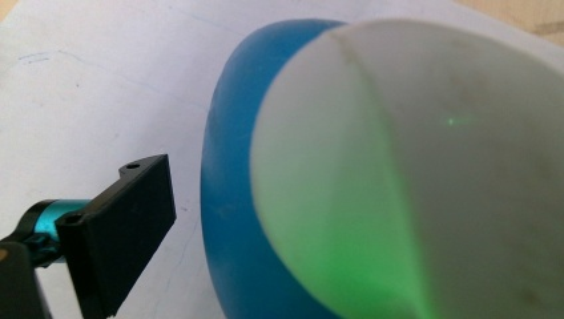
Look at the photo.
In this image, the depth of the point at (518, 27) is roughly 29.5 centimetres.
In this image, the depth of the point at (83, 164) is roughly 20.4 centimetres.
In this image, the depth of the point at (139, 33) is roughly 23.1 centimetres.
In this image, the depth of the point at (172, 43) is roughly 23.2 centimetres.
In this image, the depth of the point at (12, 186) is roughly 19.6 centimetres.
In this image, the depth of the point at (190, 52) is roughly 23.2 centimetres.
